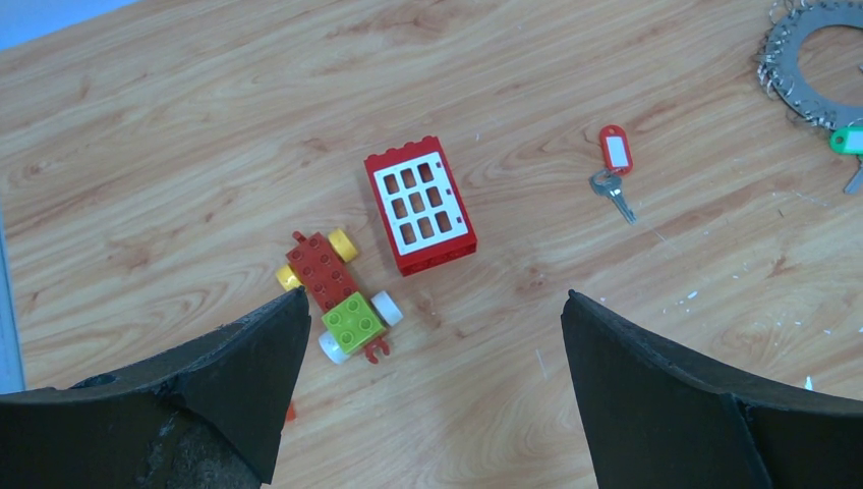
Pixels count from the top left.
Prompt: If the camera image is displayed rotated a half-turn, which side, left or right, would the red-tagged key at column 613, row 137 be on relative to the red block at column 420, row 206? Return JSON.
Response: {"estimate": "left"}

Prompt: If we want the red block at column 420, row 206 and the red-tagged key at column 613, row 137 less likely to touch, which way should the red-tagged key at column 613, row 137 be nudged sideways in the picture, right or left? Return JSON.
Response: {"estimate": "right"}

